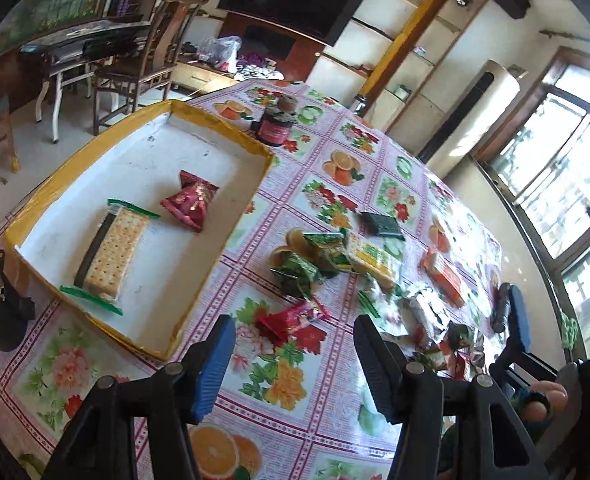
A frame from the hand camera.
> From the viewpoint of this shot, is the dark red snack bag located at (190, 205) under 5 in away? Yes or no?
No.
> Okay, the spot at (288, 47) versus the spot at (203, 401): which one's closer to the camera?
spot at (203, 401)
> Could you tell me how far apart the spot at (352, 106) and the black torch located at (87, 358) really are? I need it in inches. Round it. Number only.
No black torch in view.
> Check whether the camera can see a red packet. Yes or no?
Yes.
